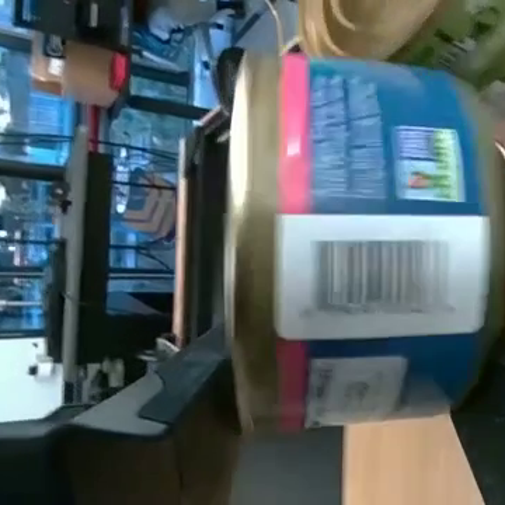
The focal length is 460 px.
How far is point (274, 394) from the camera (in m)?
0.08
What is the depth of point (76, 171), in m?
0.83
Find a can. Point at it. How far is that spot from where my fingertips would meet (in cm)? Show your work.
Where the fingertips would meet: pixel (349, 333), depth ≈ 10.9 cm
Can: pixel (369, 233), depth ≈ 7.2 cm
Forward = object depth − fingertip depth = 7.2 − 10.9 = -3.7 cm
Right of the fingertips ≈ 0.0 cm
Down from the fingertips ≈ -2.2 cm
Straight-line distance = √(forward² + right² + down²) = √((-3.7)² + 0.0² + (-2.2)²) = 4.3 cm
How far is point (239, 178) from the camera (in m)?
0.07
